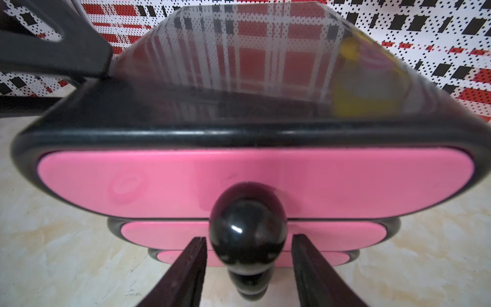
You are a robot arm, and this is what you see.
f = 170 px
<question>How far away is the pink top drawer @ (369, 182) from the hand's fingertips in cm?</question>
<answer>6.7</answer>
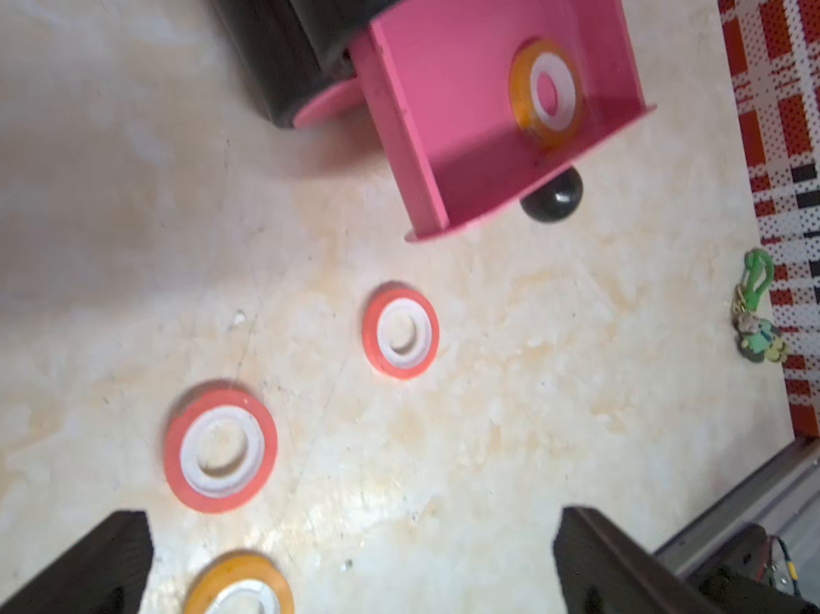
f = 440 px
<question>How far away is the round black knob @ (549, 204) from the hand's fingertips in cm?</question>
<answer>18.3</answer>
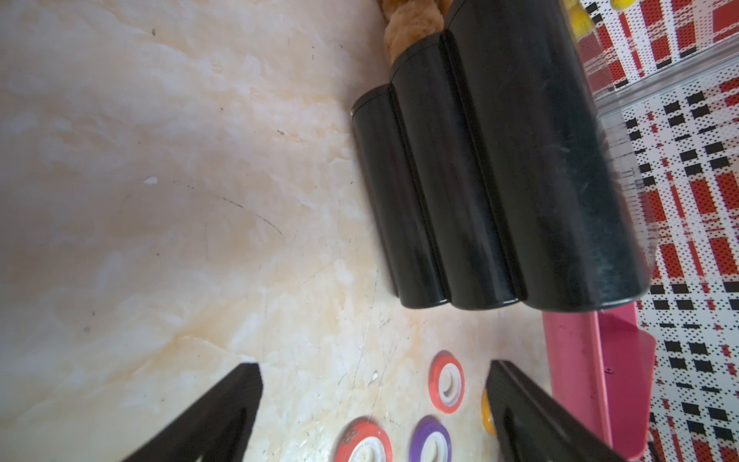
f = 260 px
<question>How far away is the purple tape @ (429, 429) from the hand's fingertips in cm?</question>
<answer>21.9</answer>
